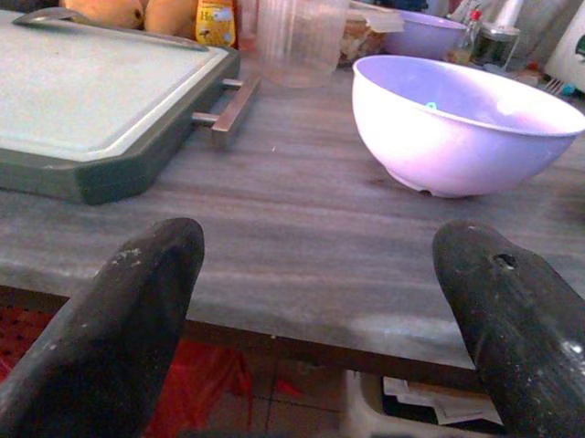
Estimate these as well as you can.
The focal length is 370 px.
Which is at less depth: point (13,18) or point (175,150)? Point (175,150).
Which is at less depth: point (104,365) or point (272,74)? Point (104,365).
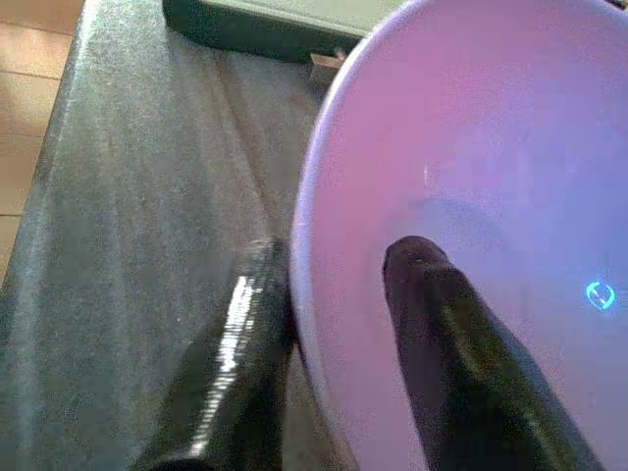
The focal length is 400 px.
Which is at less depth: point (234,187) or point (105,197)? Point (105,197).
Which is at less depth: point (325,131) or point (562,148)? Point (325,131).
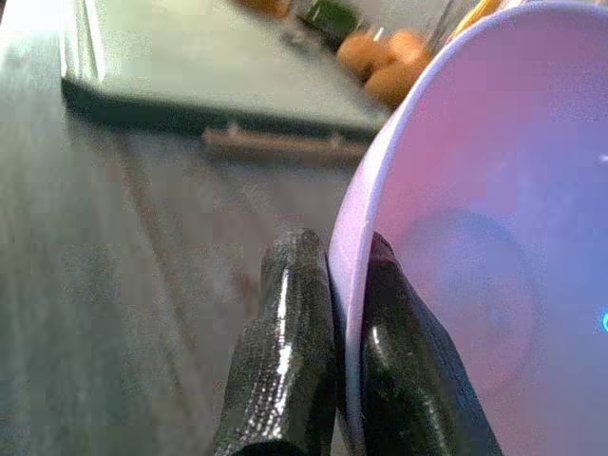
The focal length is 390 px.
Which is at less depth: point (18,183) or point (438,218)? Point (438,218).
Which is at less depth: point (77,282) or point (103,176)? Point (77,282).
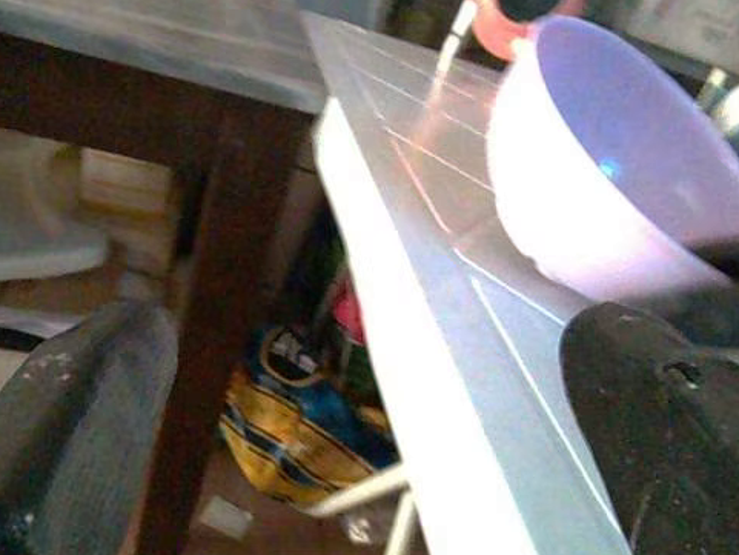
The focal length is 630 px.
Which is at less depth: point (592,434) or point (427,505)? Point (592,434).
Which is at less depth: point (89,54) or point (157,374)? Point (157,374).
